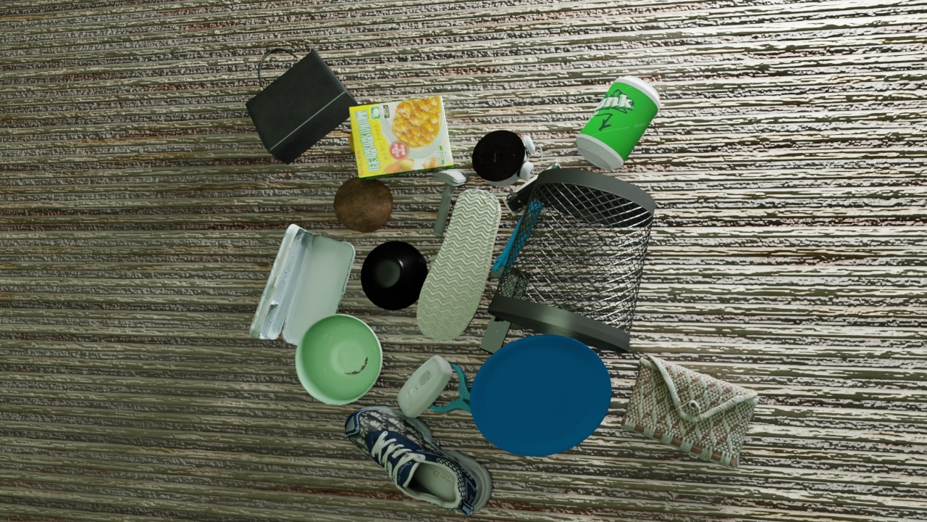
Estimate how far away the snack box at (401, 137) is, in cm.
117.6
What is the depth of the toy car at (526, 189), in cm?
113.1
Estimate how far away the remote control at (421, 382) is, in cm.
111.5
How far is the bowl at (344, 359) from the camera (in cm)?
113.9
